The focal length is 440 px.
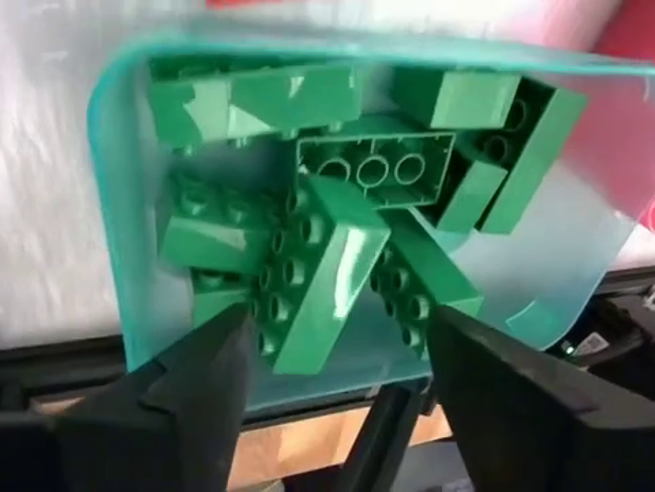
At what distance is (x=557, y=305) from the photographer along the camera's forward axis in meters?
0.204

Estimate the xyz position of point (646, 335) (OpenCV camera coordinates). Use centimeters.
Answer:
(18.9, 5.3, 27.2)

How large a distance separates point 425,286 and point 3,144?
0.153 meters

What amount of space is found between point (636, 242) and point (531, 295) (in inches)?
5.53

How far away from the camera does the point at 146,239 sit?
15.6 cm

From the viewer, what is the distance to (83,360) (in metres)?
0.193

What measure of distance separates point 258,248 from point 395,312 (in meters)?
0.063

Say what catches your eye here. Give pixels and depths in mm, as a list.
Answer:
- teal tray held green blocks (386, 171): 153 mm
- dark green block (332, 294): 137 mm

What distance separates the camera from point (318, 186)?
0.454ft

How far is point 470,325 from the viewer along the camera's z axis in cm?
9.2

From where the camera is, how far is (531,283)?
0.698ft

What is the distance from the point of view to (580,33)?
0.631 feet

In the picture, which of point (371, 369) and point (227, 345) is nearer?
point (227, 345)

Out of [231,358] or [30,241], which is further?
[30,241]

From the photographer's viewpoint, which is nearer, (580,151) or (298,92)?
(298,92)

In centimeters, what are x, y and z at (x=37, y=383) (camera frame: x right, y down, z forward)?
(-12.4, 5.9, 18.2)

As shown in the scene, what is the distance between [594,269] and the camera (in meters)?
0.191

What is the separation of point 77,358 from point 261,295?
102 millimetres
